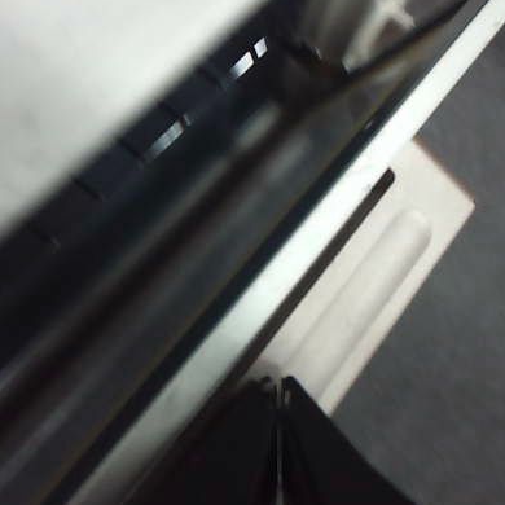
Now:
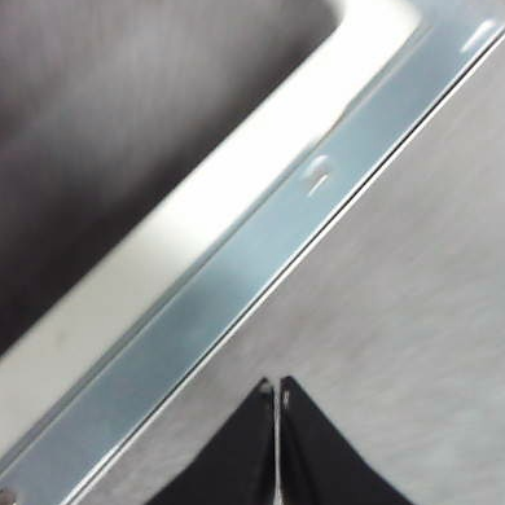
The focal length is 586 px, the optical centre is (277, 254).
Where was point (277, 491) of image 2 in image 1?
on the gripper
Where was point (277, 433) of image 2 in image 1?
on the gripper
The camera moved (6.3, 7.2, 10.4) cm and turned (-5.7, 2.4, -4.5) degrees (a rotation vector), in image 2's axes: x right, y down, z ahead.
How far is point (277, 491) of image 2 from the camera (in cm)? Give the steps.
In image 1: it moves with the camera, so can't triangulate
Depth ≈ 11.4 cm
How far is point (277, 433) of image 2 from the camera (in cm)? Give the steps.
In image 1: it moves with the camera, so can't triangulate
Depth ≈ 10.1 cm
